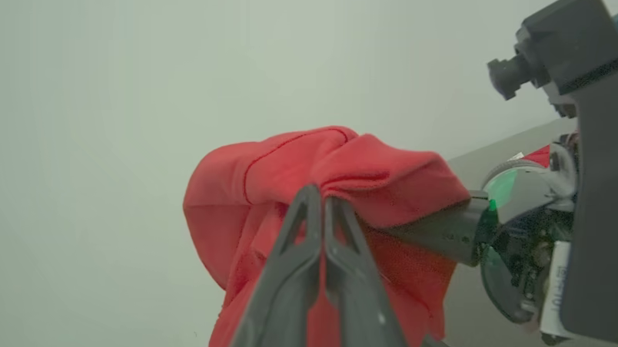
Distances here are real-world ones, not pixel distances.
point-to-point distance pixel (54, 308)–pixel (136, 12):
456 mm
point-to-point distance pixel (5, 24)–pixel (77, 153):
178 mm
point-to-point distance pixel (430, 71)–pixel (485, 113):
228 mm
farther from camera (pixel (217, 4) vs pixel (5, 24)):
Pixel (217, 4)
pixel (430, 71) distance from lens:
817 mm
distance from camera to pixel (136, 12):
529 mm
